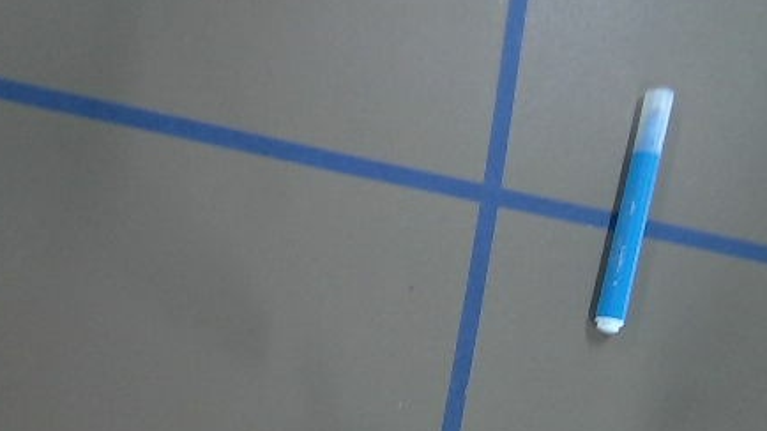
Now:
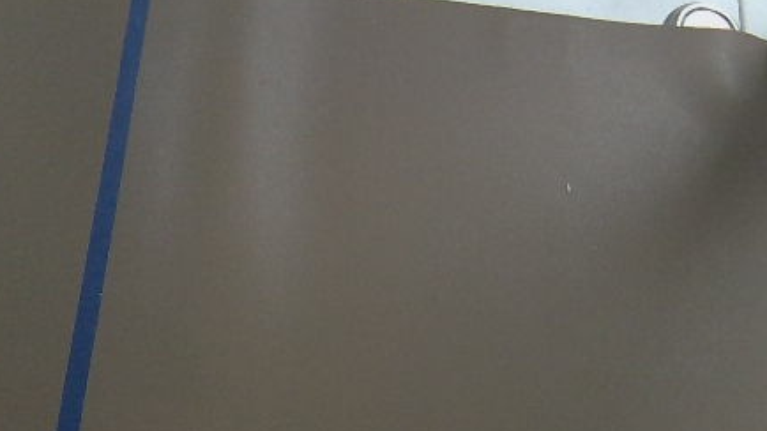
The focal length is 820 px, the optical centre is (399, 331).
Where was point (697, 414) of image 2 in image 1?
out of view
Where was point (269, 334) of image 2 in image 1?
out of view
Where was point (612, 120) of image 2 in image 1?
out of view
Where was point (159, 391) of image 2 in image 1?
out of view
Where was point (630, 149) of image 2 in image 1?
out of view
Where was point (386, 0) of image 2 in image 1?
out of view
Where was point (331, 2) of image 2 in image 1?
out of view
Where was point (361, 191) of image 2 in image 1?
out of view
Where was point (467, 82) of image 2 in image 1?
out of view
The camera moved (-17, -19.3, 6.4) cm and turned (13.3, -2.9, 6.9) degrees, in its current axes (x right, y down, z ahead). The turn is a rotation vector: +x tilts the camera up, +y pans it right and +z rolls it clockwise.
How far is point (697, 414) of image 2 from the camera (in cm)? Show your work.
Same point in image 1: out of view, so can't triangulate
Estimated depth: about 41.5 cm
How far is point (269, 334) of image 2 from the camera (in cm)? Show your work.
Same point in image 1: out of view, so can't triangulate
Estimated depth: about 40.0 cm
